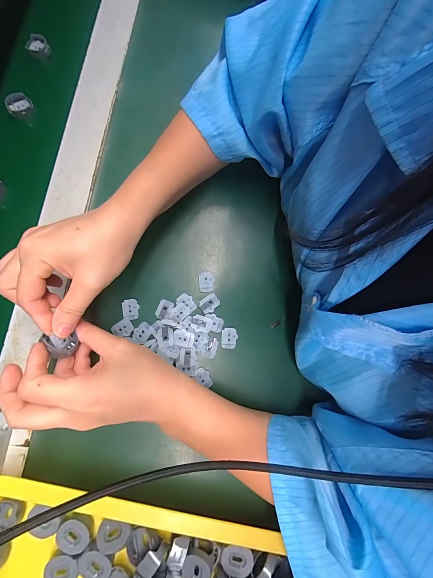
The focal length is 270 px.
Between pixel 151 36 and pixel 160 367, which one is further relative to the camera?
pixel 151 36

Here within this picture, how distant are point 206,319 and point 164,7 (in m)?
0.414

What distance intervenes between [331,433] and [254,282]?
0.160 metres

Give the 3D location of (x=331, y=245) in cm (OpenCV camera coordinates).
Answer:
(9.1, -3.5, 21.5)

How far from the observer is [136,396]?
8.03 inches

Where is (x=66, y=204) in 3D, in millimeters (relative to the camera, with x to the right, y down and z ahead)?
(-173, -96, 294)

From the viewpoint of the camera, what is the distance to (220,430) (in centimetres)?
22.0

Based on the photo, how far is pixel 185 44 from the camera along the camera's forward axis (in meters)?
0.352

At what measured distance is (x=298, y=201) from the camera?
0.799ft

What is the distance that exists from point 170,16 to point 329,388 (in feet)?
1.604

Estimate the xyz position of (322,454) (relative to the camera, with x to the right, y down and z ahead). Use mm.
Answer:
(87, 137, 227)

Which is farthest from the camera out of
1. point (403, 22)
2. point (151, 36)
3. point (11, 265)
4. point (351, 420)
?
point (151, 36)

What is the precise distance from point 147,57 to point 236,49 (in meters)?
0.178

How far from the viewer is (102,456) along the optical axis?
0.259m

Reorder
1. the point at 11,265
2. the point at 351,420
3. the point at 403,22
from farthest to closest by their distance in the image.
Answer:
the point at 351,420 → the point at 11,265 → the point at 403,22

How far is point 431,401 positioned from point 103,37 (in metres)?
0.517

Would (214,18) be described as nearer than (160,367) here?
No

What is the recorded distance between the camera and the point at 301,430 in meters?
0.236

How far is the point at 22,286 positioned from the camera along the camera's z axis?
19.0 cm

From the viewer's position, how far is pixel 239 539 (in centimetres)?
23.1

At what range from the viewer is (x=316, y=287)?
0.250 meters

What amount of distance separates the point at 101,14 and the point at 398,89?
40.9 cm
